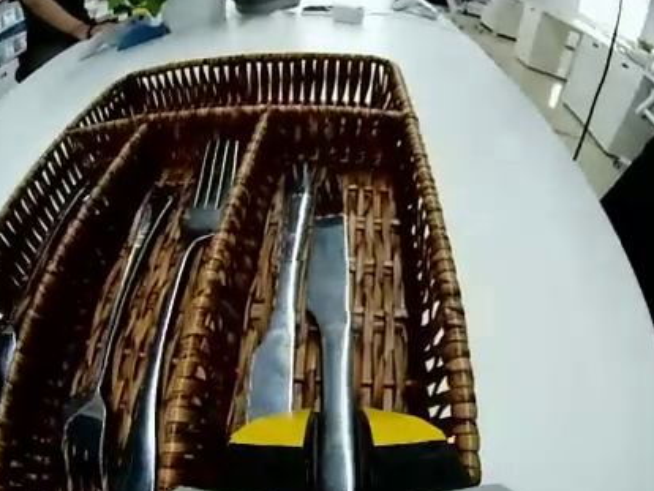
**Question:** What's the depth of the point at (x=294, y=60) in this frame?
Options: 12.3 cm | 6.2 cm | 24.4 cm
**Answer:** 24.4 cm

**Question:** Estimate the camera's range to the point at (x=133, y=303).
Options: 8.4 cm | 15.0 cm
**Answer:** 15.0 cm

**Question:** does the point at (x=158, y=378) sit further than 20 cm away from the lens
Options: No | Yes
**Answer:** No

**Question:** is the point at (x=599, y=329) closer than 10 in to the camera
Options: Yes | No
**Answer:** Yes

